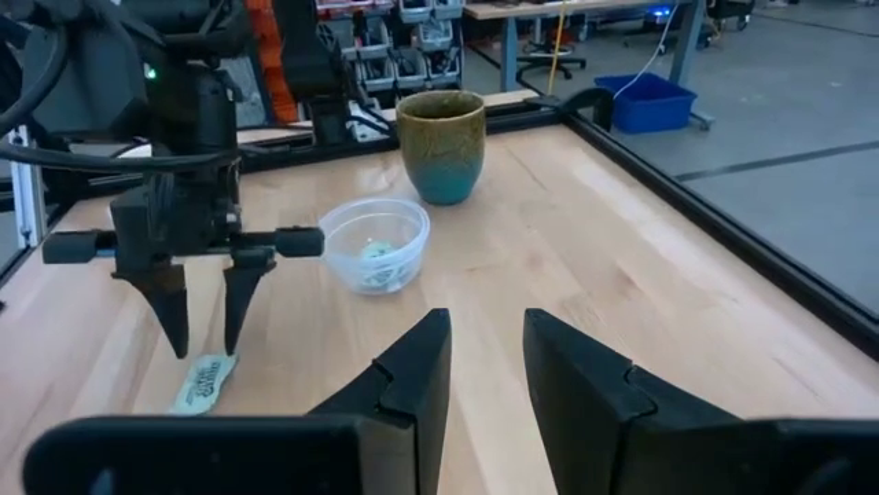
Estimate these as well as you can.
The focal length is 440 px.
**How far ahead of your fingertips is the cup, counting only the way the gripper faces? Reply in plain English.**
About 0.376 meters.

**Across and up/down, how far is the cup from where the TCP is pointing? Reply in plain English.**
Jog 0.025 meters left and 0.001 meters up.

